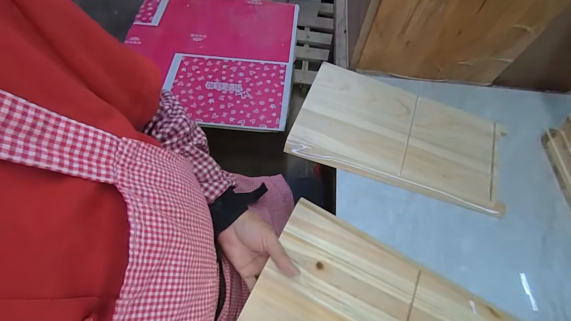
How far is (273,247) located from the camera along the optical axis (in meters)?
0.383

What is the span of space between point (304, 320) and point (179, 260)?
0.229 metres

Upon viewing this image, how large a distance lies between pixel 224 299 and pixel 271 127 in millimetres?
552

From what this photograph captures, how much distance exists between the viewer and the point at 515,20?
17.82 inches

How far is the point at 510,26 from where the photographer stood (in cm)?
46.4

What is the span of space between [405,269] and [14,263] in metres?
0.417

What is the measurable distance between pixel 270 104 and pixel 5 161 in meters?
0.771

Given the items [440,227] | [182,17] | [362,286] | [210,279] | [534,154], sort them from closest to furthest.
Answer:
[210,279], [362,286], [440,227], [534,154], [182,17]

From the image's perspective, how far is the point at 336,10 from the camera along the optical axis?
679 millimetres

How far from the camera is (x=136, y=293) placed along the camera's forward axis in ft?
0.568

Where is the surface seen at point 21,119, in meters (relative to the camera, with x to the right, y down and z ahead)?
(-0.139, -0.022, 0.144)

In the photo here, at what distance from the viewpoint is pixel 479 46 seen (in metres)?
0.509

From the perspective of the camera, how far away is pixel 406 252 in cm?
42.2

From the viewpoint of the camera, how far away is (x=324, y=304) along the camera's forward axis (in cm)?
36.9

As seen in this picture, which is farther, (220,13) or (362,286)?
(220,13)

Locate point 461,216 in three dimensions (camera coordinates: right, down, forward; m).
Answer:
(0.286, 0.090, 0.444)

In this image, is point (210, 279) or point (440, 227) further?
point (440, 227)

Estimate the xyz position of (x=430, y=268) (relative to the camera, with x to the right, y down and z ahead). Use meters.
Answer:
(0.218, 0.162, 0.411)

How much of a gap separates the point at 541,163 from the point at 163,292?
645 millimetres

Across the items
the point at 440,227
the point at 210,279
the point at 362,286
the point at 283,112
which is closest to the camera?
the point at 210,279

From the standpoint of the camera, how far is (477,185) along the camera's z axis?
1.485 ft

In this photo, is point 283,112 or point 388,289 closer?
point 388,289

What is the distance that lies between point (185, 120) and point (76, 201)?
228mm
